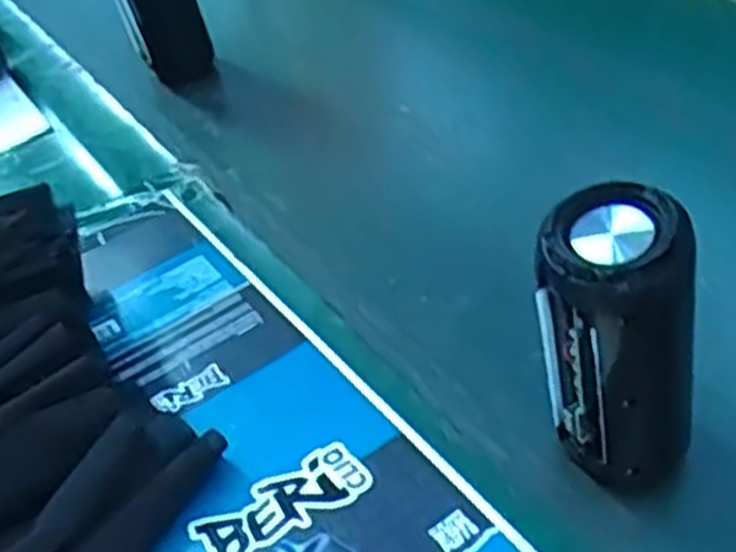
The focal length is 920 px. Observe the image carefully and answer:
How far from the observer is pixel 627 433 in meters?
0.40

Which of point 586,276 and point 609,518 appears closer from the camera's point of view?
point 586,276

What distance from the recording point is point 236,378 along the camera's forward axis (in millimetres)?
519

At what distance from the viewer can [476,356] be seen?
51.2 centimetres

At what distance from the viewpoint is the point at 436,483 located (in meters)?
0.43

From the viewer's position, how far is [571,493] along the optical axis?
17.36 inches

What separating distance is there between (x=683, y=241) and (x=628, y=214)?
2.5 cm

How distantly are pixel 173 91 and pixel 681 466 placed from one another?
21.43 inches

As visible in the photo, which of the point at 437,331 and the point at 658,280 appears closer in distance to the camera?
the point at 658,280

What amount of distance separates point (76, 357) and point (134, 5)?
1.262 feet

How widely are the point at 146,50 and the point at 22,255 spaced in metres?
0.31

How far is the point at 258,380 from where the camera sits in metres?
0.51

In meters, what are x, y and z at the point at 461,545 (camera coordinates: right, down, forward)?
(0.042, 0.121, 0.412)

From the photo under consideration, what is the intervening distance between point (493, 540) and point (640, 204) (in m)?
0.16

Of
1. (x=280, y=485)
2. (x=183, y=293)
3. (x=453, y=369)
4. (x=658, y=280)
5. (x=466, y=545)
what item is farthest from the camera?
(x=183, y=293)

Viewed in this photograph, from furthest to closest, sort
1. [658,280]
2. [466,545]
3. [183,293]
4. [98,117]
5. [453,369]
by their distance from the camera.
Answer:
[98,117], [183,293], [453,369], [466,545], [658,280]

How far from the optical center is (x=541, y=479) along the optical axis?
17.70 inches

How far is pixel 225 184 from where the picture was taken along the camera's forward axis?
2.148ft

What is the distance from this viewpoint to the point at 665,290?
13.78 inches

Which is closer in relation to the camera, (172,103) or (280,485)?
(280,485)

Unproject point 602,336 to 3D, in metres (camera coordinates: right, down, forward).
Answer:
(0.093, 0.024, 0.360)

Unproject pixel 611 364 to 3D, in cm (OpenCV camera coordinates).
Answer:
(9.9, 3.6, 36.9)

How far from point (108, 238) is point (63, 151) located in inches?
4.33
